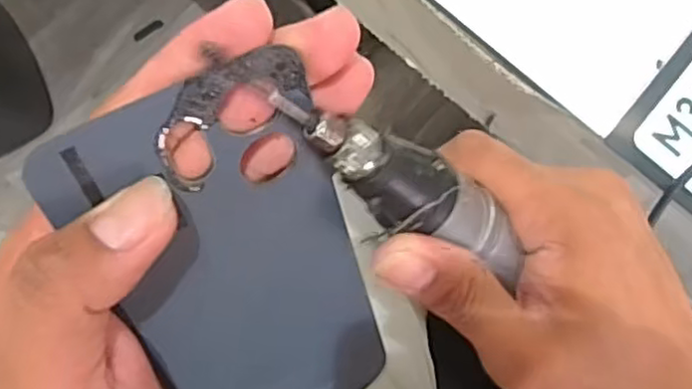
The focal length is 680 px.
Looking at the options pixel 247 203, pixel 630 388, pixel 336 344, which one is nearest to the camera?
pixel 247 203

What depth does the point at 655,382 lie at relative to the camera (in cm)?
23.6

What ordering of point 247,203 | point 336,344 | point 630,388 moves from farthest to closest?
point 336,344 → point 630,388 → point 247,203

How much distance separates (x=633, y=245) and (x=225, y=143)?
0.146m

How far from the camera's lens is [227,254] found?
8.22 inches

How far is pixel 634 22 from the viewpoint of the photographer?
1.307 feet

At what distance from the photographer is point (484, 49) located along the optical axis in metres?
0.395

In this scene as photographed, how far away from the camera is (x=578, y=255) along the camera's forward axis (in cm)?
22.9

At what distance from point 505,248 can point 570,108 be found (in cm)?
18.1

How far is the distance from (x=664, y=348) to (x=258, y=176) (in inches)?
6.00

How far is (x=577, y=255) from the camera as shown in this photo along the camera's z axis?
0.752ft

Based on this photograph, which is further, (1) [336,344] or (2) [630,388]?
(1) [336,344]

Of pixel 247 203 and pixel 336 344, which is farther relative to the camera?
pixel 336 344

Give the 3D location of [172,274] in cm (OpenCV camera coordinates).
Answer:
(-5.0, 2.2, 20.2)

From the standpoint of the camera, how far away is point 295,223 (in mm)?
217

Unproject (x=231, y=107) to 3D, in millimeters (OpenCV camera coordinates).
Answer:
(-31, -24, 183)

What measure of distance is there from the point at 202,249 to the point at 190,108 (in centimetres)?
4.7

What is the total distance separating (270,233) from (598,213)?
11.2 centimetres

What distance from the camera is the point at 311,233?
0.222 metres

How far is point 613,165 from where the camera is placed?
1.294 ft

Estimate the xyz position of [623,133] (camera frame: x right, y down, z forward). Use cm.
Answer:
(15.7, -3.5, 38.0)

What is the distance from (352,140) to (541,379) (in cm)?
10.2
